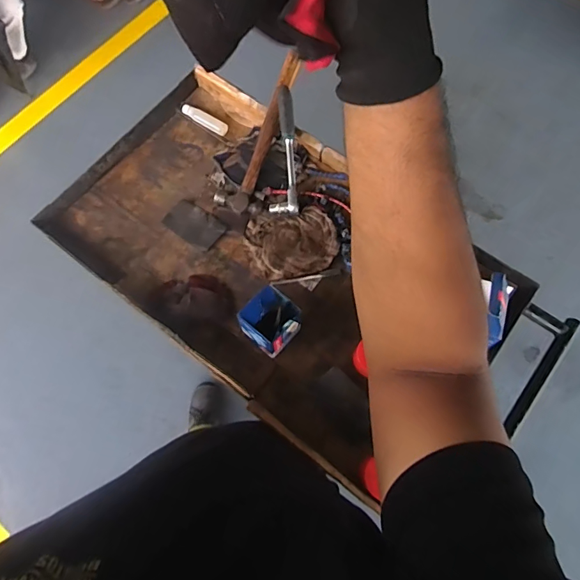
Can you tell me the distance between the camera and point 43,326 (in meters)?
1.720

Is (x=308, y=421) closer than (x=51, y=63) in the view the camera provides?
Yes

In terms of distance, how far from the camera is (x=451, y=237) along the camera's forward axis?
0.294 meters

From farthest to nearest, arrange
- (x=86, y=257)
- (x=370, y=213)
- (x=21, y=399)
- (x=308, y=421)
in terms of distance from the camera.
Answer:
(x=21, y=399)
(x=86, y=257)
(x=308, y=421)
(x=370, y=213)

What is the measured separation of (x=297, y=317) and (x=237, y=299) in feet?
0.508

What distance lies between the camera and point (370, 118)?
25.8 cm

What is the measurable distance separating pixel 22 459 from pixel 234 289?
1.382 m

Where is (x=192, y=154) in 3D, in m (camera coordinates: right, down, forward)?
(-0.201, -0.278, 0.895)

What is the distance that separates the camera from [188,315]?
745 millimetres

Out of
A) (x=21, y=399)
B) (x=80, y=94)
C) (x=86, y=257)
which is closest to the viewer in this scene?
(x=86, y=257)

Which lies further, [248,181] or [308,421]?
[248,181]

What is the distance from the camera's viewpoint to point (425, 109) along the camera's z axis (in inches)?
9.75

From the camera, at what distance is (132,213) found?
2.797 ft

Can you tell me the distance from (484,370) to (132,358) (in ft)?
5.168

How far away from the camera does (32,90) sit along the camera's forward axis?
197.0 cm

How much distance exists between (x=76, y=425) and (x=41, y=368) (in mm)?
265

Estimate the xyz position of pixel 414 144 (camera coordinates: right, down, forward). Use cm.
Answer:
(7.3, -8.6, 25.5)

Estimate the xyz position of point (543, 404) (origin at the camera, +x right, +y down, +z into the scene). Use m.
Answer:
(0.969, 0.438, 1.658)

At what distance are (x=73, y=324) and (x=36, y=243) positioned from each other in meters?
0.357

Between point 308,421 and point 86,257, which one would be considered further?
point 86,257

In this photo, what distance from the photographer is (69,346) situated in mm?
1722

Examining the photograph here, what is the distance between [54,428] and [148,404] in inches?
15.50

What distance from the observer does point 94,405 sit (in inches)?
66.24
